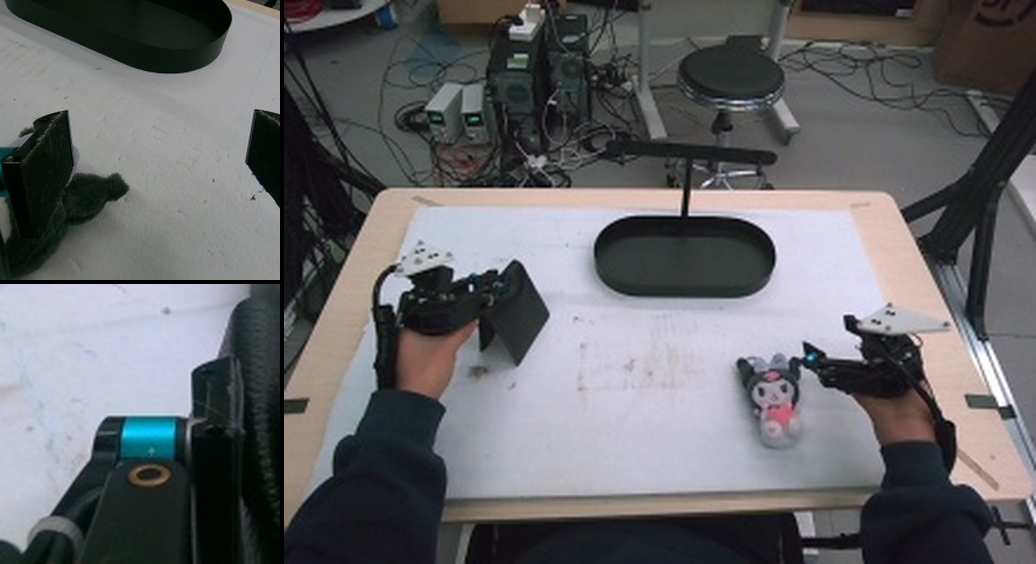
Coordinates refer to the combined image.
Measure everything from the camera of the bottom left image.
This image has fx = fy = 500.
Operator: How far back from the lens is pixel column 103, row 410?
(A) 24.7cm (B) 36.4cm
Robot: A
Operator: From the camera's point of view, is pixel column 269, row 294 or pixel column 206, row 476 farther away?
(A) pixel column 269, row 294 (B) pixel column 206, row 476
Robot: A
Operator: Tell me the distance between pixel column 10, row 522 and pixel column 103, row 410.
(A) 6.8cm (B) 13.4cm
Robot: A
Operator: Looking at this photo, would you say pixel column 217, row 485 is nearer to the camera than pixel column 10, row 522?
(A) No (B) Yes
Robot: B
